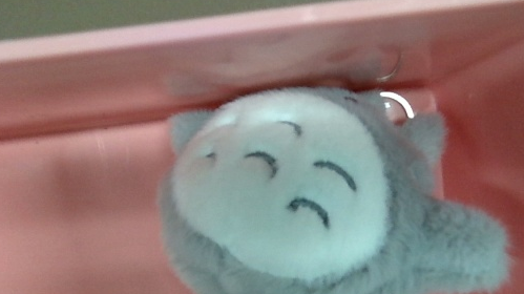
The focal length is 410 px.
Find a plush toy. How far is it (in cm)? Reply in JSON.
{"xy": [308, 229], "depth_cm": 10.3}
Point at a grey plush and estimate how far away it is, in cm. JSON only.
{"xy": [442, 246], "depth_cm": 11.0}
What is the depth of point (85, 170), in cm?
17.6
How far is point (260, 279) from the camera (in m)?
0.105
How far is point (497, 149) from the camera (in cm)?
13.9
